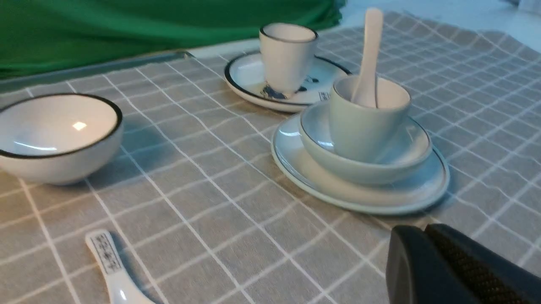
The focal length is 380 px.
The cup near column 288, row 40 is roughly 6.6cm across.
